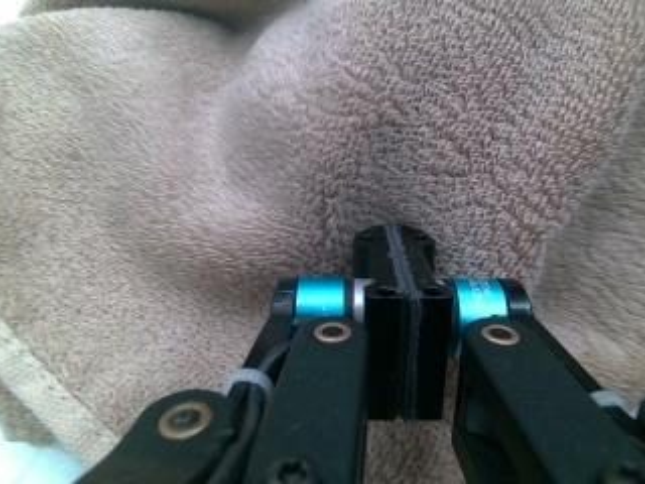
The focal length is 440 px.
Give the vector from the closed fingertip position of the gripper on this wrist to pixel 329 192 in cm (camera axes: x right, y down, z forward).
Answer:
(-1.4, -2.1, 0.5)

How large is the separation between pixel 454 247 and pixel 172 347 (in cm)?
8.0

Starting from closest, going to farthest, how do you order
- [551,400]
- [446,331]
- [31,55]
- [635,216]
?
[551,400] < [446,331] < [635,216] < [31,55]

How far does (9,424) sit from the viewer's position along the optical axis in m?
0.142

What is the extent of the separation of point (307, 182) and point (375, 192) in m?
0.019

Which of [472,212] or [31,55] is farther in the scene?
[31,55]

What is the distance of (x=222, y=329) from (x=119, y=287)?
3.8cm

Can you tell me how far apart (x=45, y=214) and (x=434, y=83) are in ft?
0.424

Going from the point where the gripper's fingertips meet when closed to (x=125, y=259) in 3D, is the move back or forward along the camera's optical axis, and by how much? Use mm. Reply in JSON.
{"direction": "forward", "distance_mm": 30}

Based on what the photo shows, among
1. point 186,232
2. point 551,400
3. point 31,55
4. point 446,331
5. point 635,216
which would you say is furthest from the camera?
point 31,55

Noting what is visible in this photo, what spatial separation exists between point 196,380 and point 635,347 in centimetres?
10.3

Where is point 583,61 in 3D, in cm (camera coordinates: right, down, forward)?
(5.7, -4.0, 9.3)

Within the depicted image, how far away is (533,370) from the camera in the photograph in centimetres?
6.4

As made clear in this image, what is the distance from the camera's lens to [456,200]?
105 mm

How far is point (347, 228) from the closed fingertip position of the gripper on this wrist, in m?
0.016

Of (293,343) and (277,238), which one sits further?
(277,238)

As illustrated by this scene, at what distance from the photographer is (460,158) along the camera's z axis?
0.102m

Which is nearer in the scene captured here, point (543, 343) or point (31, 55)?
point (543, 343)

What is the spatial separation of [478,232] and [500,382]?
0.164 ft

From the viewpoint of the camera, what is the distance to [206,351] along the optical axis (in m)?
0.119

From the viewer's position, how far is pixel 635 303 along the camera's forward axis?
0.314 ft

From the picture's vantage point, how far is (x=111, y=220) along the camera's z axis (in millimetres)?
150

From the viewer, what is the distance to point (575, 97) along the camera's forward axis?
0.093 m

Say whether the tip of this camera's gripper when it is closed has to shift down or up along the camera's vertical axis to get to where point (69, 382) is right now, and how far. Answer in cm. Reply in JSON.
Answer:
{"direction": "down", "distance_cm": 2.6}

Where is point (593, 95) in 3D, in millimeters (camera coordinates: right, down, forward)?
(60, -32, 93)

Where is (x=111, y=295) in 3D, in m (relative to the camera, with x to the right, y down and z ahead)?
(-0.063, 0.016, 0.135)

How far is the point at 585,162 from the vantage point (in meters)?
0.094
